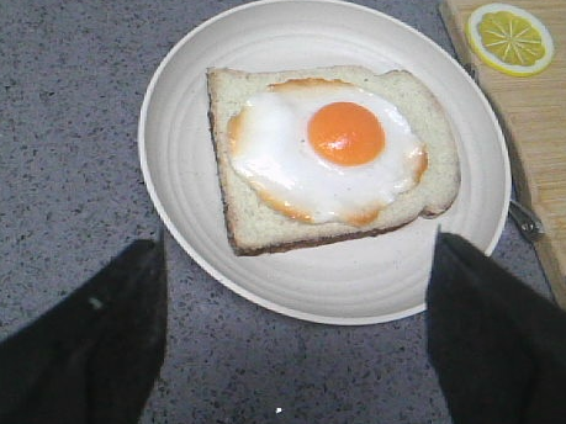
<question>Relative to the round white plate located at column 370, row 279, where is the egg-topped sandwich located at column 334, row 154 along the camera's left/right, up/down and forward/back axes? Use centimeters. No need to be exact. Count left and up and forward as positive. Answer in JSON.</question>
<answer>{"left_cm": 2, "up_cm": 6, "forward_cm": 1}</answer>
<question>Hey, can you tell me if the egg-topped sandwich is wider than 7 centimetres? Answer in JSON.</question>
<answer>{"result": true}</answer>
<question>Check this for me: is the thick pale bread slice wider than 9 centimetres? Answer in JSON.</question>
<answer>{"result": true}</answer>
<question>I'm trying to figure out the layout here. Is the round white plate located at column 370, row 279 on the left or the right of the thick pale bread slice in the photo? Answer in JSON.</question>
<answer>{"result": "right"}</answer>
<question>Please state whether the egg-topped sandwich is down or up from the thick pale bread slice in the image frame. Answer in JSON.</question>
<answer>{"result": "up"}</answer>
